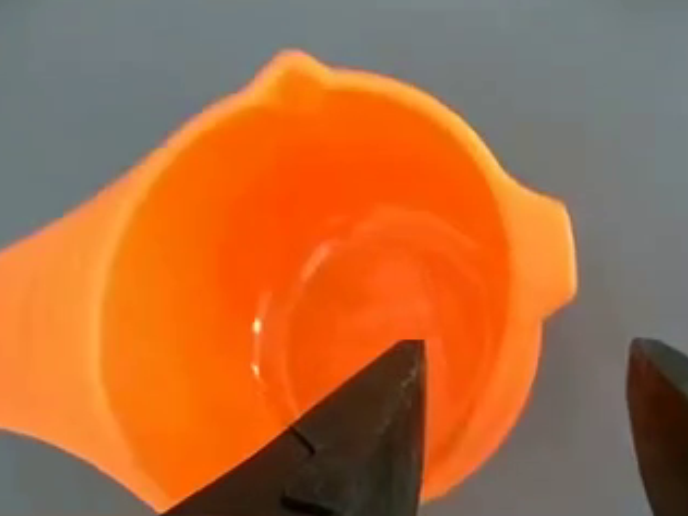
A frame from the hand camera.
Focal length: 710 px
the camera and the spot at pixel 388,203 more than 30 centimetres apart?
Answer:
no
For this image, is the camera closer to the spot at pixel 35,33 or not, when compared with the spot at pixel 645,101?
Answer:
no
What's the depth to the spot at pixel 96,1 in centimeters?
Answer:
23.8 centimetres
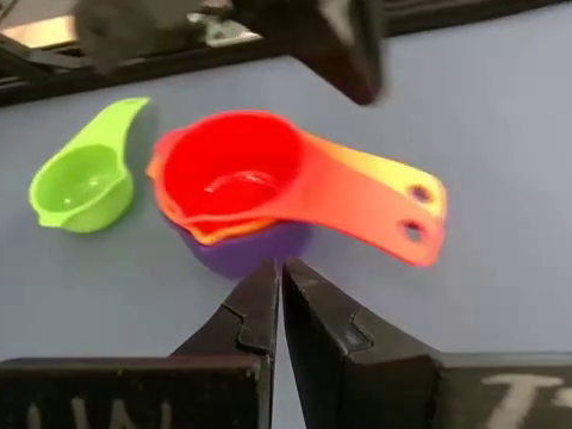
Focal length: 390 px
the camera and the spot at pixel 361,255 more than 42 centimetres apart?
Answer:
no
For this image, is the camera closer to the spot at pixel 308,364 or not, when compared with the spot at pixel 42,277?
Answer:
yes
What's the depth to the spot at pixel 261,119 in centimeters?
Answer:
20.3 centimetres
